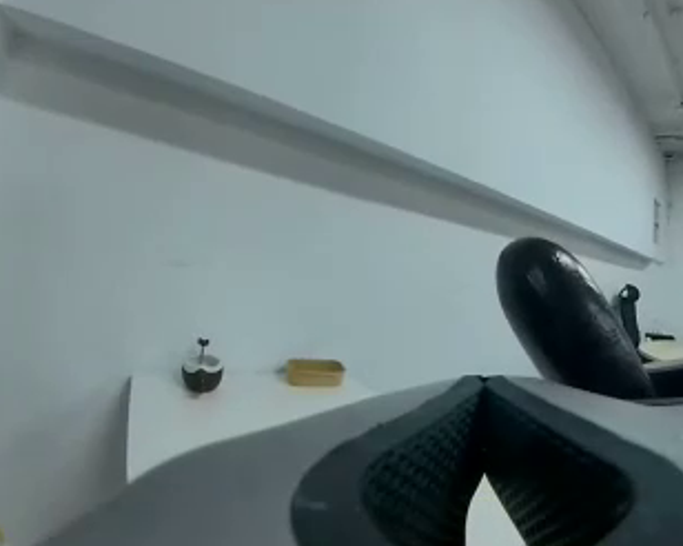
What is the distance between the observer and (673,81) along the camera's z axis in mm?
1574

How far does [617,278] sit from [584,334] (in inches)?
131.36

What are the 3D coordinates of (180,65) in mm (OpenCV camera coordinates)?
(-422, -464, 748)

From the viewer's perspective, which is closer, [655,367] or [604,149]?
[655,367]

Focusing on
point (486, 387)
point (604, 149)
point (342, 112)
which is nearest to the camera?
point (486, 387)

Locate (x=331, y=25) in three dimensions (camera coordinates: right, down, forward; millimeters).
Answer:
(-84, -728, 884)

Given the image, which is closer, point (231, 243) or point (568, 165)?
point (231, 243)

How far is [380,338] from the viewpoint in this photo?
1.283 meters

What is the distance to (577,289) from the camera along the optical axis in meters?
0.108

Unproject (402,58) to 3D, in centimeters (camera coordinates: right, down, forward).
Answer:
(16.2, -72.9, 100.6)

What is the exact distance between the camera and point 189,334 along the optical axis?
999 millimetres

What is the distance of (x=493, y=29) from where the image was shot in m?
1.187

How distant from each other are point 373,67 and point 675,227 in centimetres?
469.3

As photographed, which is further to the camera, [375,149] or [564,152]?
[564,152]

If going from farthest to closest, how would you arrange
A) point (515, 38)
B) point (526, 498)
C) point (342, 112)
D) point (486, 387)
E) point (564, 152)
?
point (564, 152) → point (515, 38) → point (342, 112) → point (486, 387) → point (526, 498)

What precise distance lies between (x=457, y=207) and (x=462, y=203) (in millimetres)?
36

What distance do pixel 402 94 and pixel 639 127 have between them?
3208 millimetres

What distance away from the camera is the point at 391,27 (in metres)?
0.968

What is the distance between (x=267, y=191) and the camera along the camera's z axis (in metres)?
1.046

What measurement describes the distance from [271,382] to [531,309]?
1.006m

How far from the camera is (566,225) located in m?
1.708

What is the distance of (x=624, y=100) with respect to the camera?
2.033m

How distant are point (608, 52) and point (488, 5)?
1.796 m
